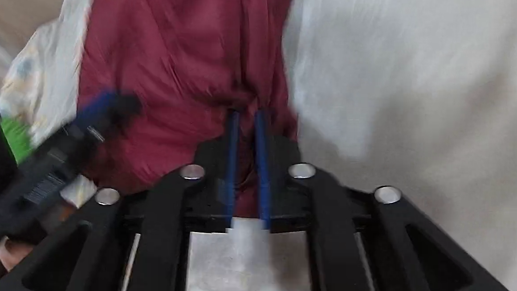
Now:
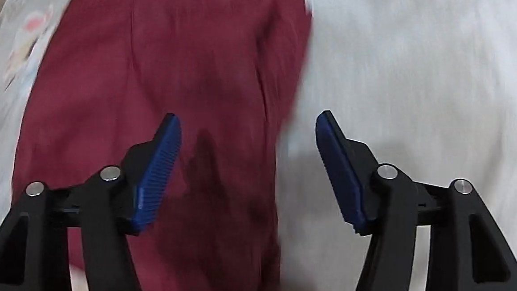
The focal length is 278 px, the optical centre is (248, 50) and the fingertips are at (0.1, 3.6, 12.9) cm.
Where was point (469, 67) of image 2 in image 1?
out of view
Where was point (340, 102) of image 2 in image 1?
out of view
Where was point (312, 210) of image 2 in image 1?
[328, 70]
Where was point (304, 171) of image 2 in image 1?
[318, 34]
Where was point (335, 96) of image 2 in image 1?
out of view
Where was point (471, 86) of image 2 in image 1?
out of view
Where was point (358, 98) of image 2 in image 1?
out of view
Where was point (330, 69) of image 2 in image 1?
out of view
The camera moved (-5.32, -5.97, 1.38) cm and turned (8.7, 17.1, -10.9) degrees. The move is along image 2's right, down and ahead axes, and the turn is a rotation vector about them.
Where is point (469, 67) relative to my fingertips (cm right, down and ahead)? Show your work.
In image 1: out of view, so can't triangulate
Depth: about 17.8 cm
Right of the camera: about 18.6 cm
Down from the camera: about 1.4 cm
Offset = (right, down, depth) - fingertips = (18.6, 1.4, 17.8) - (0.1, 3.6, 12.9) = (18.5, -2.2, 4.9) cm
Would the fingertips close on that exact spot? no
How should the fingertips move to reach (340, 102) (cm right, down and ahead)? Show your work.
In image 1: out of view, so can't triangulate
Depth: about 20.6 cm
Right of the camera: about 7.2 cm
Down from the camera: about 4.0 cm
Offset = (right, down, depth) - fingertips = (7.2, 4.0, 20.6) - (0.1, 3.6, 12.9) = (7.1, 0.4, 7.7) cm
Would the fingertips close on that exact spot? no
